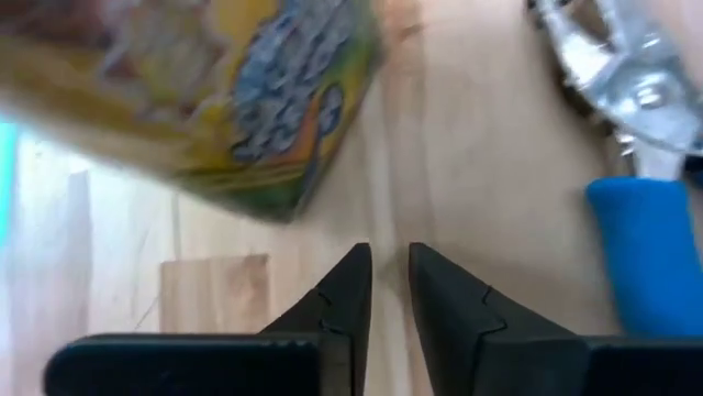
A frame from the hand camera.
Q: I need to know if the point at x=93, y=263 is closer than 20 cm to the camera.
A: yes
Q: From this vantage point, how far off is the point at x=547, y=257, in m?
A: approx. 0.101 m
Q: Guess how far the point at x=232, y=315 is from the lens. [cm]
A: approx. 12.0 cm
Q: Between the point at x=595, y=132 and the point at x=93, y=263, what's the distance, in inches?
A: approx. 7.1 in
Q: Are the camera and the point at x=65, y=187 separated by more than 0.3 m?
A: no
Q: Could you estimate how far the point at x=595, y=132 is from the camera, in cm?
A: approx. 10.3 cm
